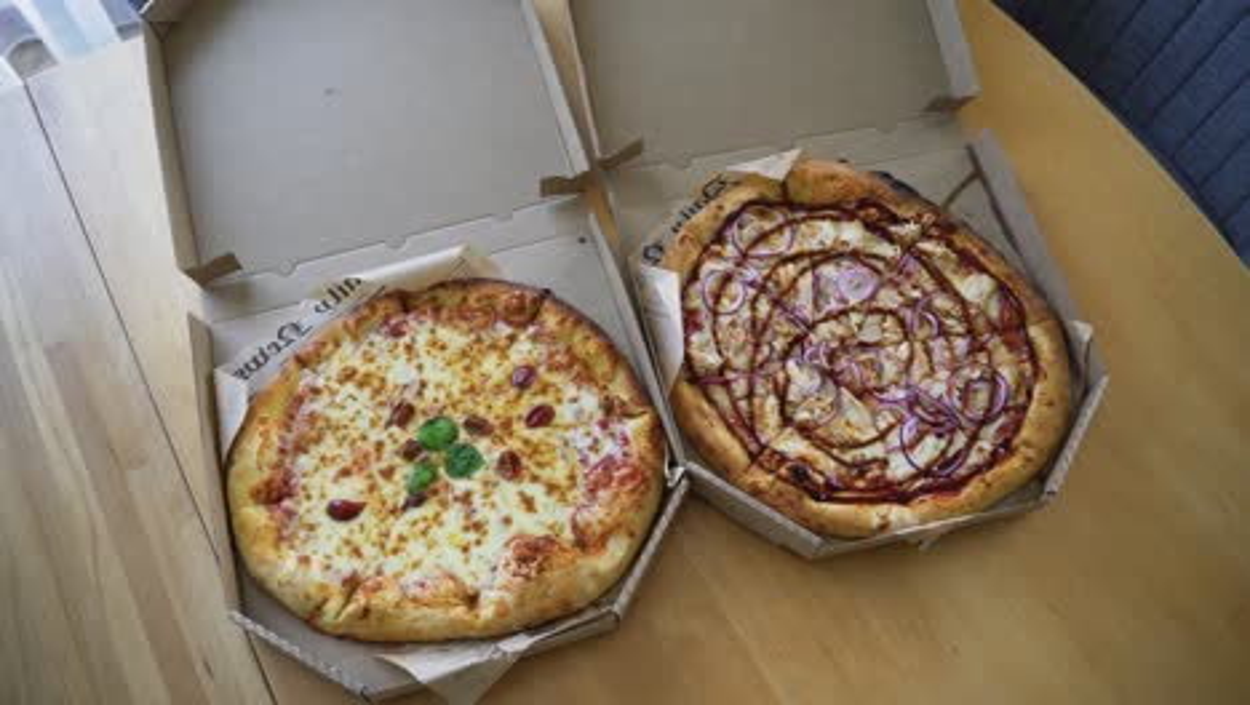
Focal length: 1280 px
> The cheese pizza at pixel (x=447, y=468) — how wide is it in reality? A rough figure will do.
30 centimeters
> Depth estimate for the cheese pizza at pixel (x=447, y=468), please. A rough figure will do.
89 centimeters
